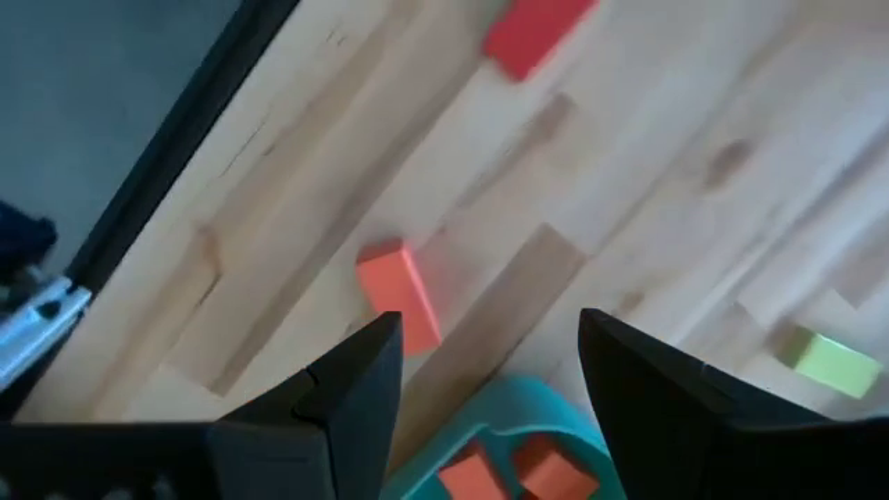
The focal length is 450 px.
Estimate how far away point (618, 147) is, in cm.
27.1
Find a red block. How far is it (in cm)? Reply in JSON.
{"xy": [538, 21], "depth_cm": 23.7}
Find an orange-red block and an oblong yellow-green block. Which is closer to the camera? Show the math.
Orange-red block: at (391, 279), depth ≈ 24.9 cm
Oblong yellow-green block: at (820, 359), depth ≈ 31.2 cm
Compare the depths: 24.9 < 31.2
Closer to the camera: orange-red block
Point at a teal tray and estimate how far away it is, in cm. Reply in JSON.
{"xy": [517, 409], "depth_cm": 26.3}
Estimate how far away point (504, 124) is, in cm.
26.2
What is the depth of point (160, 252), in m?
0.261
